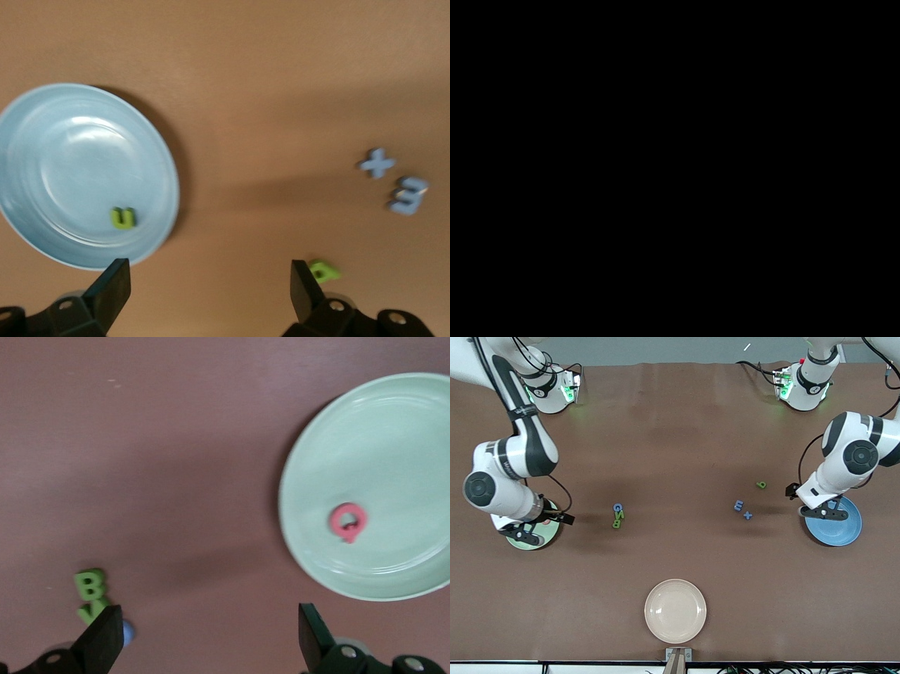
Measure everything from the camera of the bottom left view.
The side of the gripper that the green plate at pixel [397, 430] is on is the right.
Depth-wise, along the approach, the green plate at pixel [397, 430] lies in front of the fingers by 4.1 inches.
